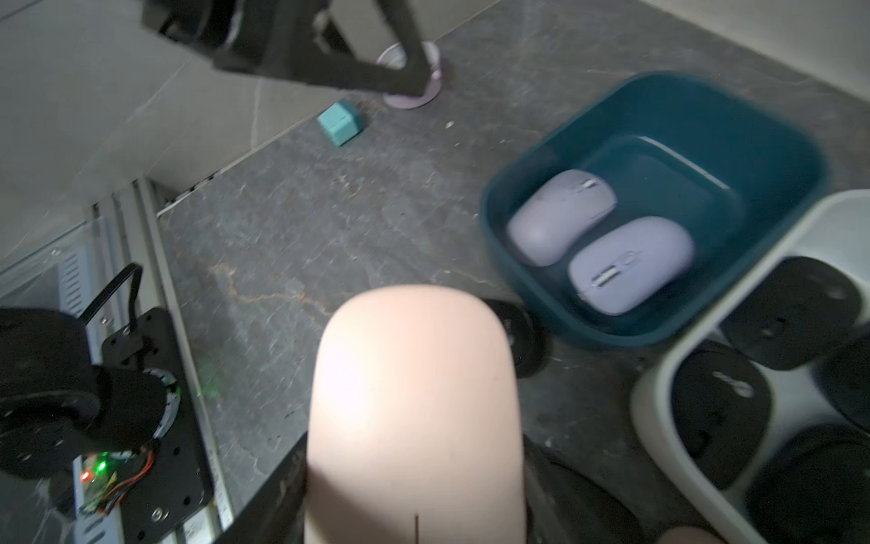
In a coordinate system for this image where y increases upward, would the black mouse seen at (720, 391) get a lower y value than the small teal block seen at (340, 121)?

yes

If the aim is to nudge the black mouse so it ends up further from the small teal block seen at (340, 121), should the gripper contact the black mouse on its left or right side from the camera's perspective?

left

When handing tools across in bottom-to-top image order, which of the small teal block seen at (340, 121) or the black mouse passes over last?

the small teal block

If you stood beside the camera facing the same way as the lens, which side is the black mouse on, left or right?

right

